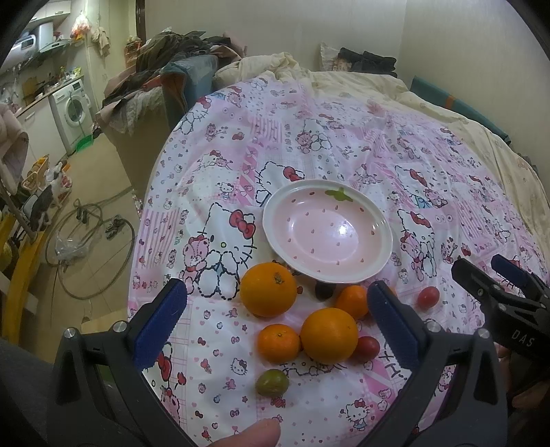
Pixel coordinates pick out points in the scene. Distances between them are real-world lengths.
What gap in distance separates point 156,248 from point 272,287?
20.7 centimetres

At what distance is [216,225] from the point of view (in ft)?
0.93

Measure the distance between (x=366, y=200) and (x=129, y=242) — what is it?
3.266 feet

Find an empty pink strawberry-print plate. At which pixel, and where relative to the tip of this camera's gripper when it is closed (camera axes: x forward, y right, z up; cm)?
(327, 237), offset (18.7, 7.8, 0.9)

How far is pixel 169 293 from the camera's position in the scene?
0.284ft

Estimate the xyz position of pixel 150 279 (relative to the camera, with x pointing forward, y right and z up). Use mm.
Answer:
(262, -184, -86)

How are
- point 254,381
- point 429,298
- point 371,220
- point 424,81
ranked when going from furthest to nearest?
point 424,81 > point 371,220 > point 429,298 > point 254,381

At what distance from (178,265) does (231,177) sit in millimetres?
179

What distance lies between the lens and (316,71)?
4.483ft

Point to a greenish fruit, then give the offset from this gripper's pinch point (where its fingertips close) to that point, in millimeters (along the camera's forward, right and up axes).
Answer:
(271, 382), offset (24, -4, -116)

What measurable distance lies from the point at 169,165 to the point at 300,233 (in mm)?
277

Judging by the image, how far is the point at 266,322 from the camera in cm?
22.0

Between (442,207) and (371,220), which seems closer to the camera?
(371,220)

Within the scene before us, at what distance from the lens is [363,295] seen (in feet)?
0.72

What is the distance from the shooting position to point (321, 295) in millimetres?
246

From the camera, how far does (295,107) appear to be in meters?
0.57

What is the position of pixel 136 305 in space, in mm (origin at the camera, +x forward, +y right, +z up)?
(246, -207, -126)

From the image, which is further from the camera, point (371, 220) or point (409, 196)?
point (409, 196)

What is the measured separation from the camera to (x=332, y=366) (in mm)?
186

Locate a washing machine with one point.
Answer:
(72, 113)
